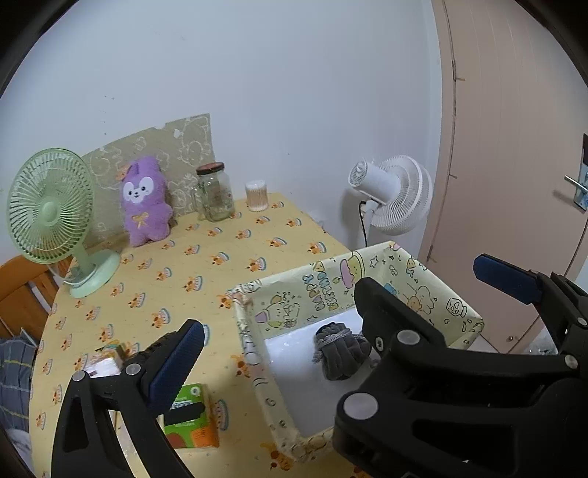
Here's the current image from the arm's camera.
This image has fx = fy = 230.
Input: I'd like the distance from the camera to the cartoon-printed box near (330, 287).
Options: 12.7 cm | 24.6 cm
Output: 24.6 cm
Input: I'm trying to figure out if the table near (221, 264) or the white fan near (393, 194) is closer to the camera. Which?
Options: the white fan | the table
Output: the table
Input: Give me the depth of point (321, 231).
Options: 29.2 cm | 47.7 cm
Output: 47.7 cm
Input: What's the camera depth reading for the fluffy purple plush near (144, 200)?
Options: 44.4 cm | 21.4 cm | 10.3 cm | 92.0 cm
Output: 44.4 cm
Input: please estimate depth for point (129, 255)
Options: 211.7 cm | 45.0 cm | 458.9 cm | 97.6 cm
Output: 45.0 cm
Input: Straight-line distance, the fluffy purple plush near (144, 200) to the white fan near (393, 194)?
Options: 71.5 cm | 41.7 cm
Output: 71.5 cm
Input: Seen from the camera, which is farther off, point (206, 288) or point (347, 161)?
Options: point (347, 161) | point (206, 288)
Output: point (347, 161)
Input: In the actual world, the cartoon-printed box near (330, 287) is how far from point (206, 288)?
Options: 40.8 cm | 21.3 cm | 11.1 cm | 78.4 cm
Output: 21.3 cm
